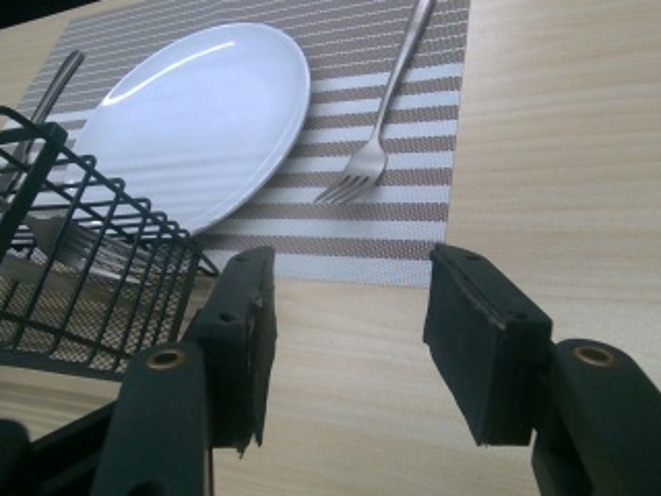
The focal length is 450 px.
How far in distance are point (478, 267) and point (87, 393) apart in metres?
0.26

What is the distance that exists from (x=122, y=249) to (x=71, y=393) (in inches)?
3.91

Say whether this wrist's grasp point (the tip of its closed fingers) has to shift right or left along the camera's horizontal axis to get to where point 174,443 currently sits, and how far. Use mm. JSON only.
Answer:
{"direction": "left", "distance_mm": 23}

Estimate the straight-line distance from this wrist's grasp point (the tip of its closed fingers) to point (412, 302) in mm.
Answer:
117

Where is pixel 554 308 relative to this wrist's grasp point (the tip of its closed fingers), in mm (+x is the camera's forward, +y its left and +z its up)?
(87, -94, -20)

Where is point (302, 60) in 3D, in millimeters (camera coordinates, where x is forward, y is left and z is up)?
(302, 19, 126)

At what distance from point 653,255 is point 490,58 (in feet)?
0.48

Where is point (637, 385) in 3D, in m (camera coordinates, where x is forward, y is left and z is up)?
(0.062, -0.041, -0.019)

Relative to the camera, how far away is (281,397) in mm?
220

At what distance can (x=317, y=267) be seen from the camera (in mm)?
247

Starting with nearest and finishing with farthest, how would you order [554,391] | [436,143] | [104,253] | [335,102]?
[554,391], [104,253], [436,143], [335,102]

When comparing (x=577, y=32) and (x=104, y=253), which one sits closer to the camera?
(x=104, y=253)

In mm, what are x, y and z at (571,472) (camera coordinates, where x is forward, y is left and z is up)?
(64, -34, -32)

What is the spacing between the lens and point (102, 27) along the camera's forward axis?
1.538ft

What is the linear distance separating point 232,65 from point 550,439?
13.56 inches

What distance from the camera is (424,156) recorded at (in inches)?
10.20

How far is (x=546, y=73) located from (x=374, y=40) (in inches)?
4.67

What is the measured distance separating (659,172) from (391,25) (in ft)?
0.64

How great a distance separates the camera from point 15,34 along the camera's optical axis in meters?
0.54

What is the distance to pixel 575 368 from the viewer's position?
0.07 m

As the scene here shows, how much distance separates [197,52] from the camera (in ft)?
1.19

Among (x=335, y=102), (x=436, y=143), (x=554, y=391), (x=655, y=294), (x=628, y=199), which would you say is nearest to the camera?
(x=554, y=391)

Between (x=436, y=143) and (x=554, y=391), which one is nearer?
(x=554, y=391)

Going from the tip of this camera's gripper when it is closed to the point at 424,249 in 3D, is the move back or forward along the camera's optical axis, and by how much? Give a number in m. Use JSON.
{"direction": "forward", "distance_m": 0.120}

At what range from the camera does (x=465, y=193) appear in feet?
0.79

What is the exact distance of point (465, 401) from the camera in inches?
3.25
